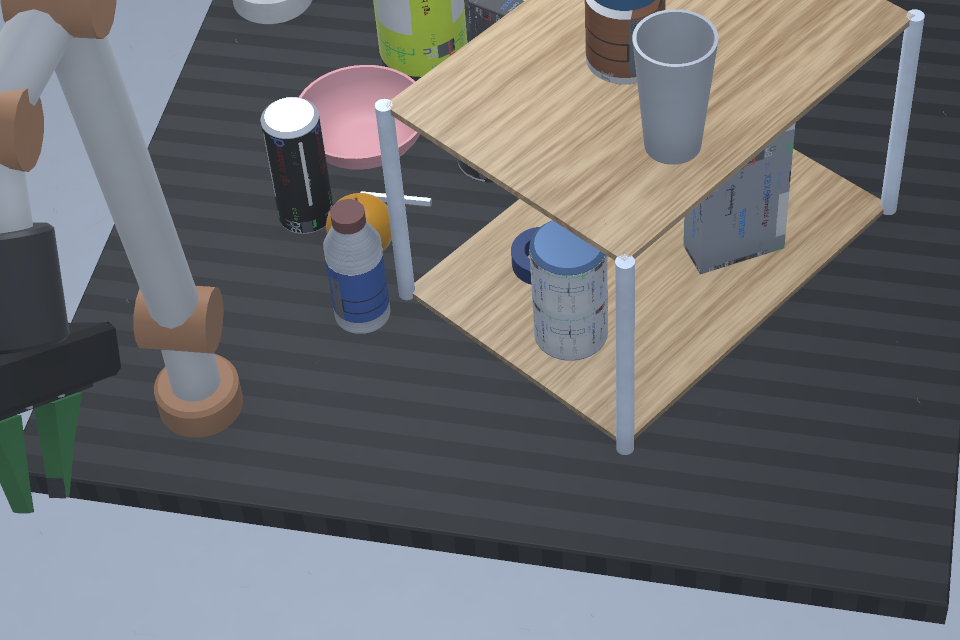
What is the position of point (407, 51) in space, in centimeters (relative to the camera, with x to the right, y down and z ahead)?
(-7.0, -26.1, 198.6)

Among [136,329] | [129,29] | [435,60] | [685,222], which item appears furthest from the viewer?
[129,29]

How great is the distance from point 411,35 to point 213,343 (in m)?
0.421

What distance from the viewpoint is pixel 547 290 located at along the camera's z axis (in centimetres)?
174.0

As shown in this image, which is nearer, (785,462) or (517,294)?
(785,462)

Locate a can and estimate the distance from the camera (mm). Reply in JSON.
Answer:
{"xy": [297, 164], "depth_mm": 1859}

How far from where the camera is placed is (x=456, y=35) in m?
1.991

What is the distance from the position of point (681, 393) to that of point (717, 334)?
2.89 inches

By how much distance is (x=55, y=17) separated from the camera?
1350mm

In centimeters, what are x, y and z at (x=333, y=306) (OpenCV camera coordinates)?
(-13.3, -1.2, 184.8)

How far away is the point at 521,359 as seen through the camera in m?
1.812

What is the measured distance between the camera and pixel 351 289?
1.804 metres

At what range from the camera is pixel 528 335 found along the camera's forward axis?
182.9 centimetres

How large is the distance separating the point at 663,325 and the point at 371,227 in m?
0.276

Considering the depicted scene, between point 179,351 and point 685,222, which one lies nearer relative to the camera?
point 179,351

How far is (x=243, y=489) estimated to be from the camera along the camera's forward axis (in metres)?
1.744

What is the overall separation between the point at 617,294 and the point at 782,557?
0.267 meters

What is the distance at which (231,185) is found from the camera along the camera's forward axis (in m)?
1.982
